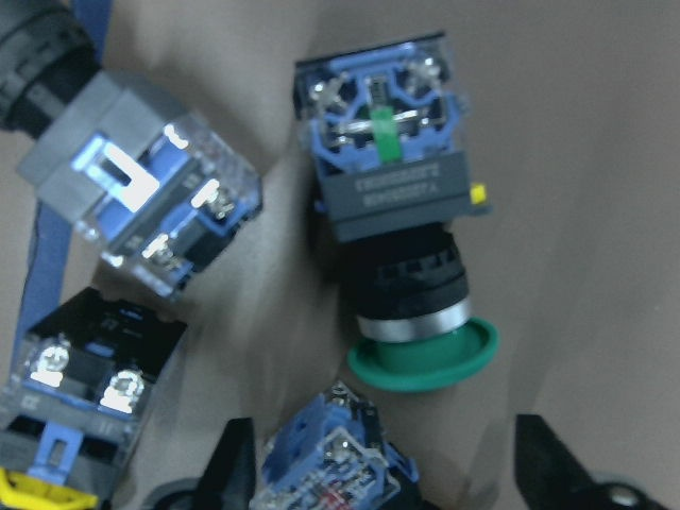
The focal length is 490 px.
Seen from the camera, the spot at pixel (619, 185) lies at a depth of 0.14 m.
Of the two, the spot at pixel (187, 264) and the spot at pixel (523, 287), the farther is the spot at pixel (523, 287).
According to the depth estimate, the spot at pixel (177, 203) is 0.10 m from the camera.
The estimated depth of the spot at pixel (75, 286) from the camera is 0.14 m.
